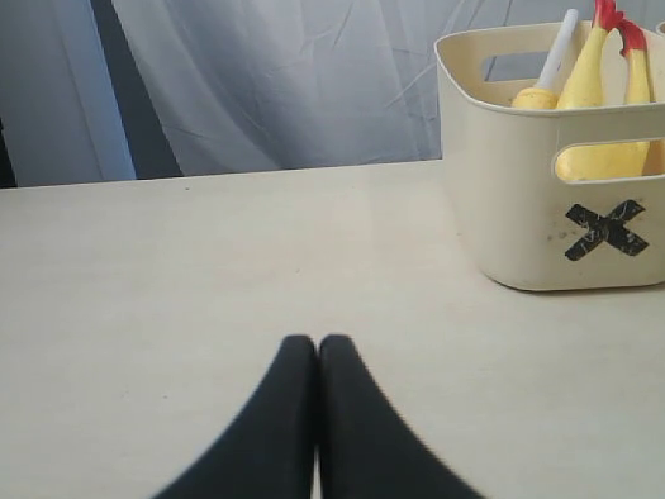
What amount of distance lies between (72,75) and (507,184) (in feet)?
2.57

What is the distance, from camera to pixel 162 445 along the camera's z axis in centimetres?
37.0

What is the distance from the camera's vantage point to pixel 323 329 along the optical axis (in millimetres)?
449

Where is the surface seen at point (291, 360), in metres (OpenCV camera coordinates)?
(-0.007, 0.018, 0.105)

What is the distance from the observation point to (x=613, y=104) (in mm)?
544

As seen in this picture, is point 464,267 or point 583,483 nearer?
point 583,483

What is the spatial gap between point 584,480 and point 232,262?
1.028 feet

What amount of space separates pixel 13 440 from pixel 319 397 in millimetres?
353

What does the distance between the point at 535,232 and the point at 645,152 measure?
0.356 feet

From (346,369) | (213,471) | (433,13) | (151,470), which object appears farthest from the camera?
(433,13)

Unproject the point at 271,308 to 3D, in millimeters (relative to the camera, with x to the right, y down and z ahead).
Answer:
(-46, 45, 476)

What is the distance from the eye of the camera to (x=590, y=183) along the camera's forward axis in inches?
16.08

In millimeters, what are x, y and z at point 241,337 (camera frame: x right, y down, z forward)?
(-65, 63, 449)

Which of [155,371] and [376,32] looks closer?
[155,371]

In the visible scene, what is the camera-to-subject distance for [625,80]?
1.742 feet

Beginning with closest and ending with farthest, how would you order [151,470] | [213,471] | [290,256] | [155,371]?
1. [213,471]
2. [151,470]
3. [155,371]
4. [290,256]

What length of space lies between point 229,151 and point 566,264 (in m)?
0.66

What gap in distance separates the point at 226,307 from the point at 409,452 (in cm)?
41.3

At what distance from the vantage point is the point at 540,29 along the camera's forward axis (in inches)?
23.25

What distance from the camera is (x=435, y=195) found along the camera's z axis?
2.028 feet

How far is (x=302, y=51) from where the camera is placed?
0.81 m

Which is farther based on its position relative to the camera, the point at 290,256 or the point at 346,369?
the point at 290,256

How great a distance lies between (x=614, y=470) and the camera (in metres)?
0.34
